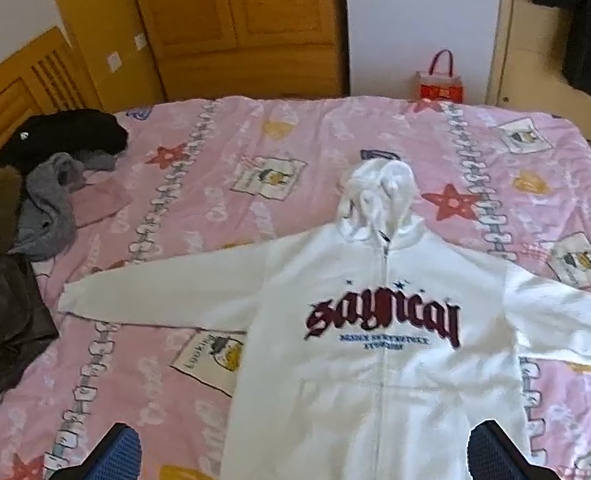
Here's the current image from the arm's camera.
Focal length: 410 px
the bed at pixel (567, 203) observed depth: 1.035 m
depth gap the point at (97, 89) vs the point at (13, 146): 0.623 m
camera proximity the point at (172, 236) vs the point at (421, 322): the point at (421, 322)
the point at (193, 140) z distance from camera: 1.365 m
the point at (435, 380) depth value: 0.712 m
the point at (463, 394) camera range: 0.688 m
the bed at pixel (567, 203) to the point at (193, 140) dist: 1.209 m
